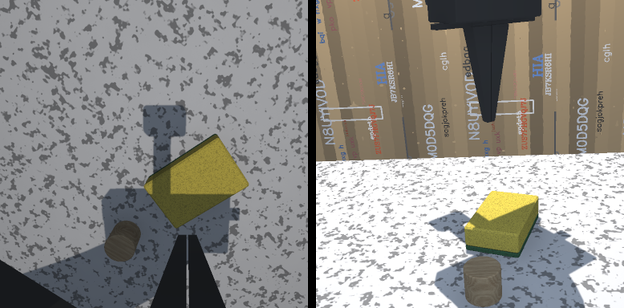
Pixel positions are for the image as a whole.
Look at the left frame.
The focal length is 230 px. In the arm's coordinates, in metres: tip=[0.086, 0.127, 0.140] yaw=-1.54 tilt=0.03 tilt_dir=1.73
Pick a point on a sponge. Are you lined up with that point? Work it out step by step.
Sponge: pixel (195, 181)
Spot straight below the gripper: (190, 177)
Offset right in the image: about 0.007 m
Offset up in the image: about -0.005 m
Image right, in the arm's axes = (cos(yaw), sin(yaw)) = (cos(-1.54), sin(-1.54)) = (0.031, -1.000)
Image up, in the arm's axes = (-sin(yaw), cos(yaw)) = (1.000, 0.031)
Move = offset right * image right + offset up * image up = 0.007 * (0.031, -1.000) + (-0.005) * (1.000, 0.031) = (-0.005, -0.007) m
New position = tip + move = (0.086, 0.127) + (-0.005, -0.007) = (0.081, 0.120) m
Distance to move = sqrt((-0.005)^2 + (-0.007)^2) = 0.009 m
Lined up (within 0.02 m)? 0.009 < 0.02, so yes
